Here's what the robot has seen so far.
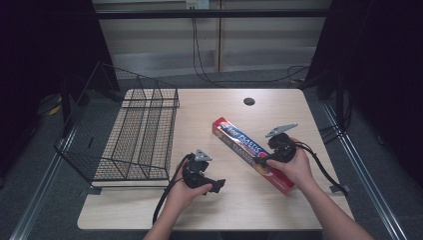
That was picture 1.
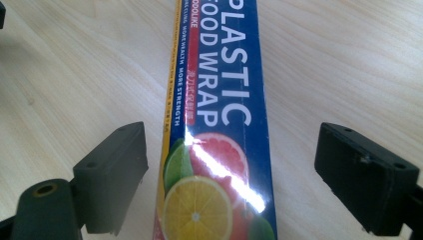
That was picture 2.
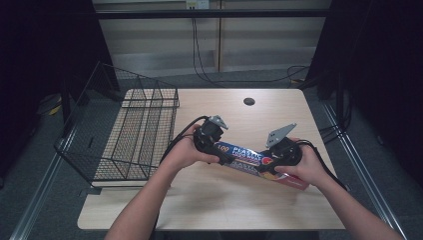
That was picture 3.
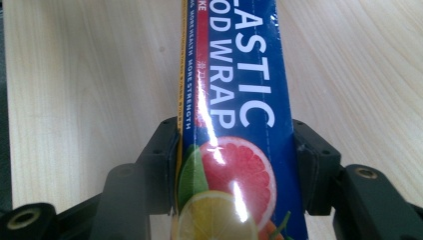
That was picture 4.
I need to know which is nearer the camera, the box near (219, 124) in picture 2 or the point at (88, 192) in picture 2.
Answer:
point at (88, 192) in picture 2
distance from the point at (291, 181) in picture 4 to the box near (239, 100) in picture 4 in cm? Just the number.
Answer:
3.1
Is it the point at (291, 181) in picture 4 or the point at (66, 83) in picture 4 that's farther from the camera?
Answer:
point at (66, 83) in picture 4
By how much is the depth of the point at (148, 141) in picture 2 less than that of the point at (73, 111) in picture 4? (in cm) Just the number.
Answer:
4.1
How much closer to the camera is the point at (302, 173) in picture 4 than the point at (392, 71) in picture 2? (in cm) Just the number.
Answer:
9.7
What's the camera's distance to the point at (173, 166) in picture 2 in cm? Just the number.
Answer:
9.7
